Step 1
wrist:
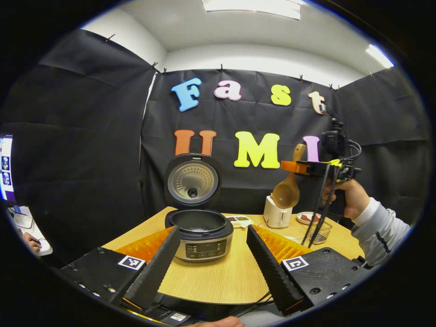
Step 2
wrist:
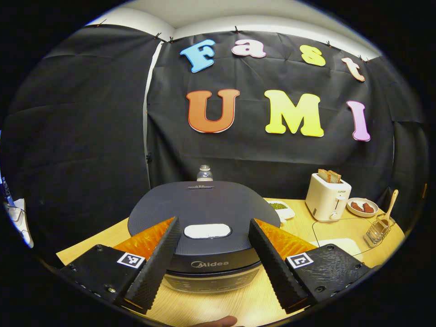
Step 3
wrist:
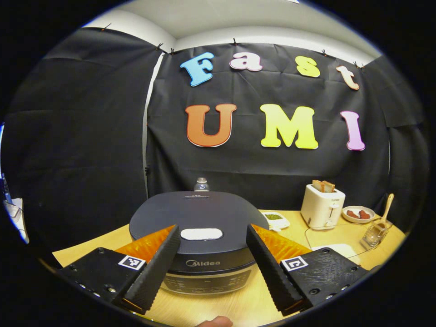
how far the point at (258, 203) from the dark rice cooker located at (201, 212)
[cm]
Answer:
58.6 centimeters
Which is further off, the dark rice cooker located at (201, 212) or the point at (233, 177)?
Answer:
The point at (233, 177)
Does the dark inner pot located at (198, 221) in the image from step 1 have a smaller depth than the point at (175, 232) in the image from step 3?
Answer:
No
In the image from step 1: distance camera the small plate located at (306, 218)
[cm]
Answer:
68.1 centimeters
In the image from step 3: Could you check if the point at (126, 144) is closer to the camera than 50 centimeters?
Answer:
No
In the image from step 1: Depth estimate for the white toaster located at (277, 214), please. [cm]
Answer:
62.4 centimeters
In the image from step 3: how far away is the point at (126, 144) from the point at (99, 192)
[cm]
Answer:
34.7 centimeters
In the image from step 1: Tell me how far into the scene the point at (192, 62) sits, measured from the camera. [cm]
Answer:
108.3 centimeters
